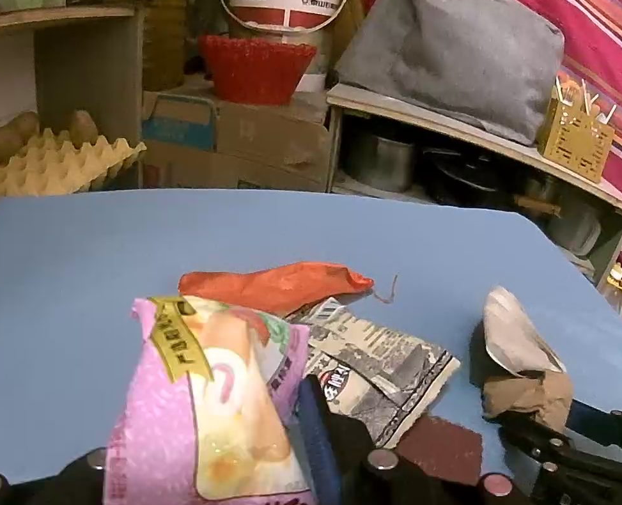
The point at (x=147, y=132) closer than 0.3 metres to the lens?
no
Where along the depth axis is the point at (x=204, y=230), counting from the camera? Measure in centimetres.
Roughly 34.4 centimetres.
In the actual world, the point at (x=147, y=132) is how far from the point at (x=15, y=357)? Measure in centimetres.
Approximately 59.6 centimetres.
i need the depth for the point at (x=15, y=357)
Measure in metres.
0.192 metres or so.
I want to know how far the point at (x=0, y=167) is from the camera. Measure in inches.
The depth is 20.0 inches.
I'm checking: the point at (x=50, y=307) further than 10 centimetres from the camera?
yes
